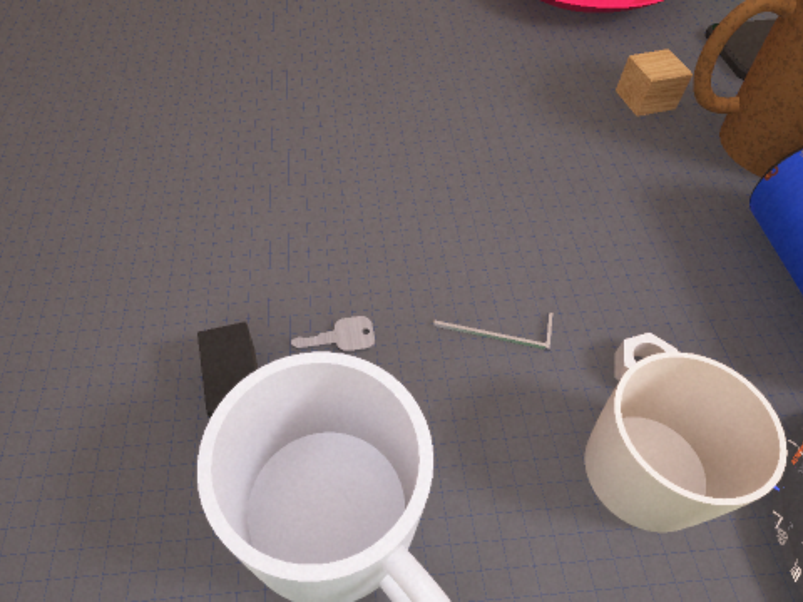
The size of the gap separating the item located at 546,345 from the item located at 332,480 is 6.9cm.
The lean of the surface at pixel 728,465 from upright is 5 deg.
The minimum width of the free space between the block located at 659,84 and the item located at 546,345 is 18.9cm.
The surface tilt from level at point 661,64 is 0 deg.
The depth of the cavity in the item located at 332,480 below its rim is 6.3cm.
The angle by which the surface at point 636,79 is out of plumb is 1 deg.
